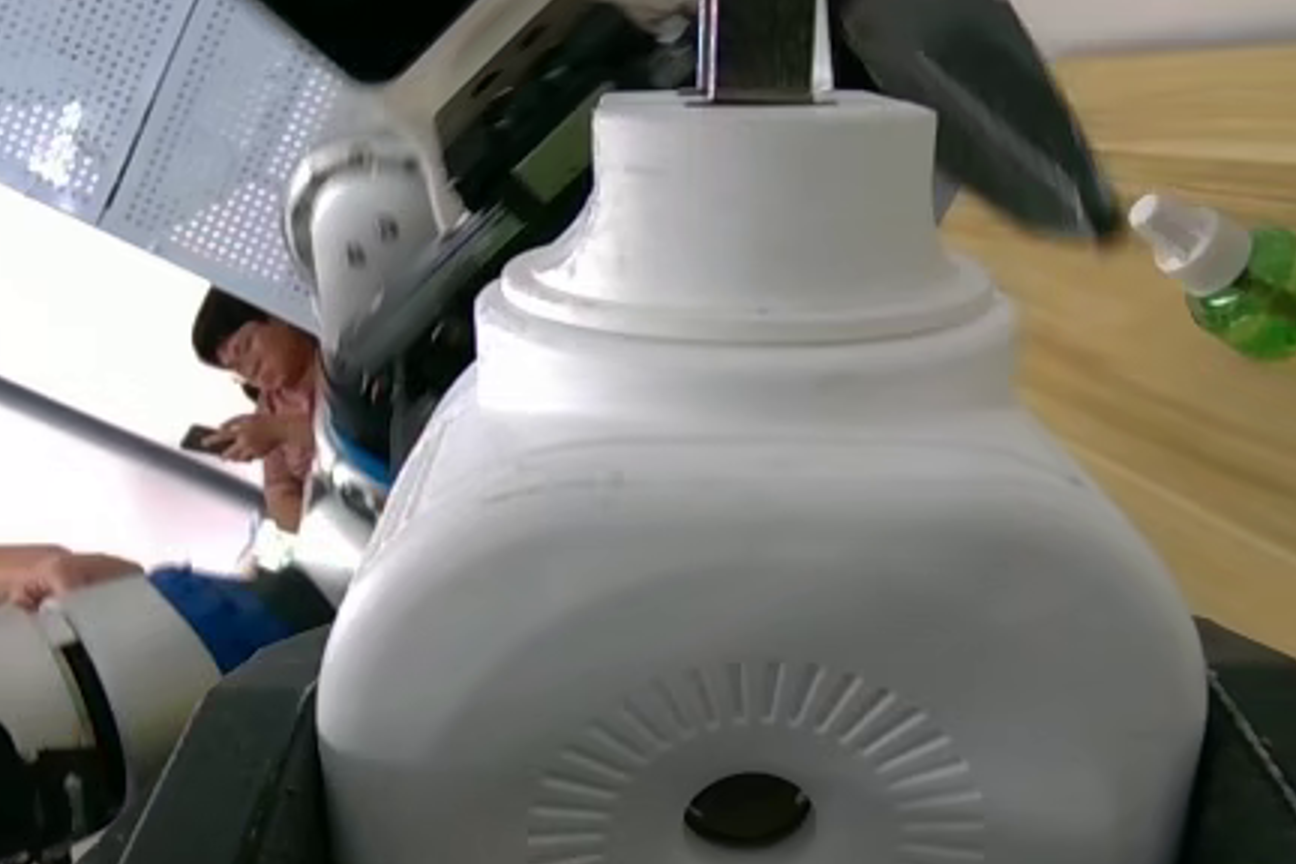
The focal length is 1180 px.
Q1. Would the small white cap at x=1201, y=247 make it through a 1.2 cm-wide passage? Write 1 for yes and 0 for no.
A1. 0

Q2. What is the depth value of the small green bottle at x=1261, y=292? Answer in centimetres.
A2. 41.8 cm.

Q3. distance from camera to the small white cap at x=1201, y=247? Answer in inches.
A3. 16.2 in.

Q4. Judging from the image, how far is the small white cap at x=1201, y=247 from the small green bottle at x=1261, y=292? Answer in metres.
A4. 0.029 m.

